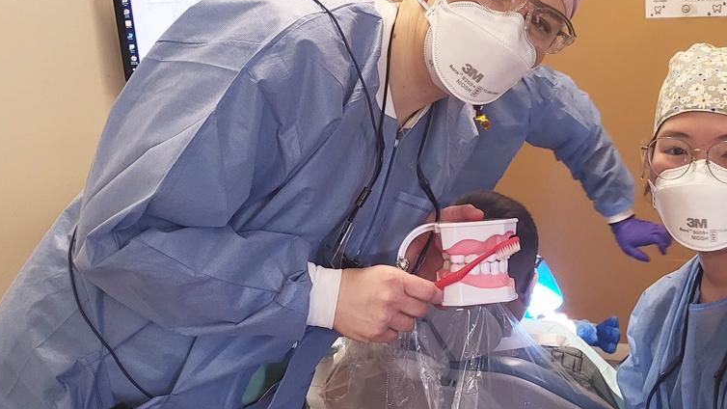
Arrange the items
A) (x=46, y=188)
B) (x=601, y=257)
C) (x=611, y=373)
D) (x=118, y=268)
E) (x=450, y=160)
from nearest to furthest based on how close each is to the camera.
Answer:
(x=118, y=268)
(x=450, y=160)
(x=611, y=373)
(x=46, y=188)
(x=601, y=257)

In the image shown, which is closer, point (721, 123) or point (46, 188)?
point (721, 123)

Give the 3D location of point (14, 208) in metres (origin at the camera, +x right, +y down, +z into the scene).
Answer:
(-0.78, 0.01, 1.72)

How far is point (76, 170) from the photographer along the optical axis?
1843 millimetres

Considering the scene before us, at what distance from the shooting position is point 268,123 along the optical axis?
92 centimetres

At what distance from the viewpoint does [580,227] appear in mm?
2151

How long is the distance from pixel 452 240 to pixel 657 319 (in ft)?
1.49

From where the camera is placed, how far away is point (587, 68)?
81.2 inches

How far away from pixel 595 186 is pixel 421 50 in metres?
0.80

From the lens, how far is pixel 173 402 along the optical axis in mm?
971

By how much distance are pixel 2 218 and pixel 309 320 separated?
1.06 meters

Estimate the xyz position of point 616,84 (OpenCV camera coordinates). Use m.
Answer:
(0.70, -0.33, 2.03)

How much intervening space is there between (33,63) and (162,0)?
33cm

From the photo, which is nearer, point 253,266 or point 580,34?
point 253,266

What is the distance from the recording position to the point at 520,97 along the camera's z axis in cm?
146

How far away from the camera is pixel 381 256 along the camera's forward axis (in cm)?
110

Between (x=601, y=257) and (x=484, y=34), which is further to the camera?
(x=601, y=257)

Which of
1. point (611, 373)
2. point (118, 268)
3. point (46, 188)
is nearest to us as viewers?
point (118, 268)

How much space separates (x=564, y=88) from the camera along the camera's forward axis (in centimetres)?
156

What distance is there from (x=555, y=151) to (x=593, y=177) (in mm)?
104

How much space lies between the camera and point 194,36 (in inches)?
36.2

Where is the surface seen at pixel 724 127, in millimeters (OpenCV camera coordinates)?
(493, -105, 993)

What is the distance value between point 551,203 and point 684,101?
47.2 inches
